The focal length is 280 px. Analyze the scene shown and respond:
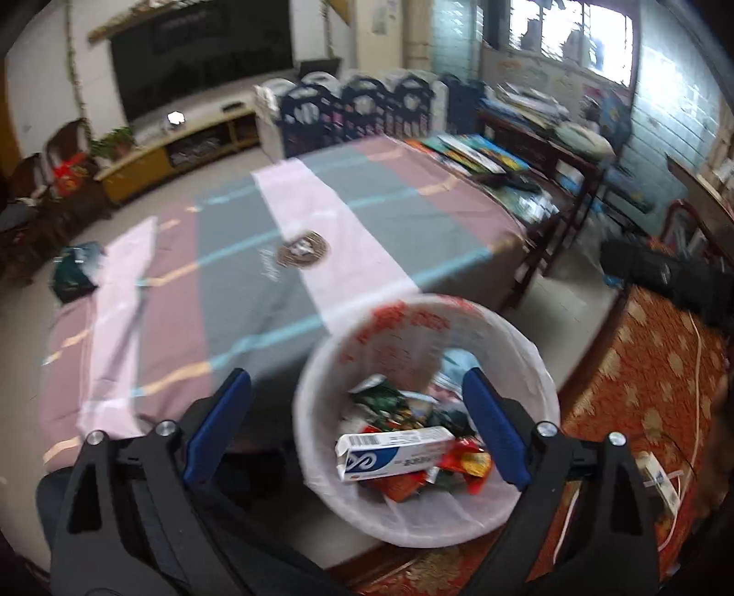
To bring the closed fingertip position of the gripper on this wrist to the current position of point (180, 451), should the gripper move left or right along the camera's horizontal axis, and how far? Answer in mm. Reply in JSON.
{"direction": "left", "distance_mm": 54}

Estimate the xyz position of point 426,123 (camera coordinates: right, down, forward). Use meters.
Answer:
(0.523, -1.265, 1.756)

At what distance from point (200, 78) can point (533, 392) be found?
2.905 m

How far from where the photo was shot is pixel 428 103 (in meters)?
1.635

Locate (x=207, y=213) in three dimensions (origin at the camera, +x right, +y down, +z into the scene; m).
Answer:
(-0.318, -0.175, 0.531)

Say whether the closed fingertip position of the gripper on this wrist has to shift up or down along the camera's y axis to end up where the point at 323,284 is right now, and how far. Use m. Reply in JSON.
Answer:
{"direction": "up", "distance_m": 0.048}

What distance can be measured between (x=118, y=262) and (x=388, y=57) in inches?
110.17

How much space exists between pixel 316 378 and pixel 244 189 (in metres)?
0.503

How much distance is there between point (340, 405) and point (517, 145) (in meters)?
1.071

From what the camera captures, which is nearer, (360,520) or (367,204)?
(360,520)

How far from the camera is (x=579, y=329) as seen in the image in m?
0.820

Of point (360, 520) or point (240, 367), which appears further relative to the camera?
point (240, 367)

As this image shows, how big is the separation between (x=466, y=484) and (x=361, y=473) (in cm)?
14.4

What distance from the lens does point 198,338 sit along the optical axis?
326 mm

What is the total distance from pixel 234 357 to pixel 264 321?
60mm

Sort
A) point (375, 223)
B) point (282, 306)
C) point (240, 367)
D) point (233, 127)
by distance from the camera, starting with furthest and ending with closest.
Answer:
point (233, 127), point (375, 223), point (282, 306), point (240, 367)

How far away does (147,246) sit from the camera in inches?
18.63

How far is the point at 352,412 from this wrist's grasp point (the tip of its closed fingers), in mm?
257

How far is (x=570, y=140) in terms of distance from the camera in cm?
62.8

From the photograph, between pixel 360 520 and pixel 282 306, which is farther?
pixel 282 306

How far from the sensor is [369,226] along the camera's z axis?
0.460 m

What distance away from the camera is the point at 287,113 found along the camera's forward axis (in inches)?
52.19

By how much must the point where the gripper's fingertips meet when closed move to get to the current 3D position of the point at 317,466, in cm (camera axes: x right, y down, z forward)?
(-3.4, 11.9, 8.8)

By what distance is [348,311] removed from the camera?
348 mm

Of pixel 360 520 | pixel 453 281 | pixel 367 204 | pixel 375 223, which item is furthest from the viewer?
pixel 367 204

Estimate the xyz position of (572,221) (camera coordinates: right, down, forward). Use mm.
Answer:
(795, -269, 780)

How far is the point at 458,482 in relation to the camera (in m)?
0.274
